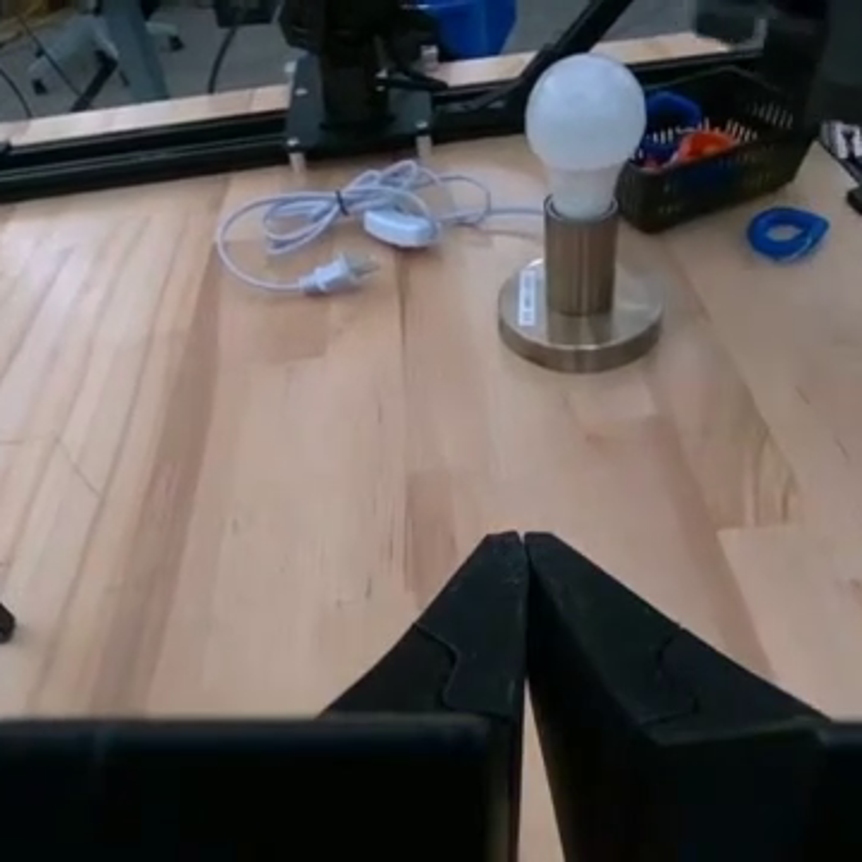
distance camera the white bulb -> That's 37.0 centimetres.
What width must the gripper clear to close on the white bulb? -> 5.4 centimetres or so.
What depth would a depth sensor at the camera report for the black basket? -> 51.6 centimetres from the camera.
